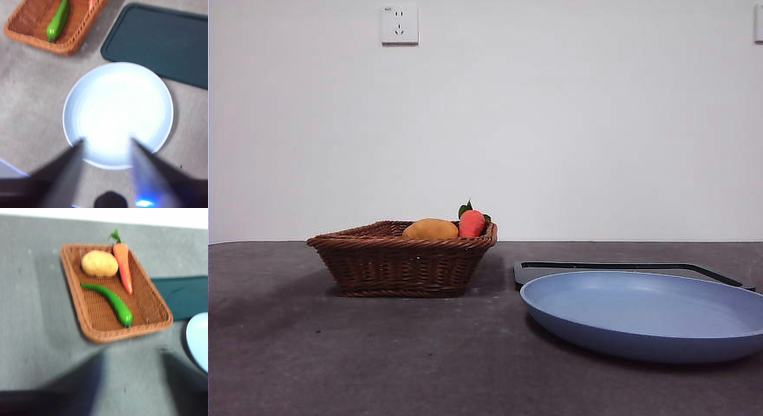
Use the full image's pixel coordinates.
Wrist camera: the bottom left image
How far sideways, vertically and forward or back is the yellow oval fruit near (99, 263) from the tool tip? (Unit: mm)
Left by 84 mm, up by 14 mm and forward by 384 mm
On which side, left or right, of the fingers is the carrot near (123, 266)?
Left
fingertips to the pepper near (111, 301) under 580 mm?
Yes
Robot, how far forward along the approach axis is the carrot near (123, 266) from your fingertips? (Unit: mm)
Approximately 413 mm
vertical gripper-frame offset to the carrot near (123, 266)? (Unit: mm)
Up by 4 mm
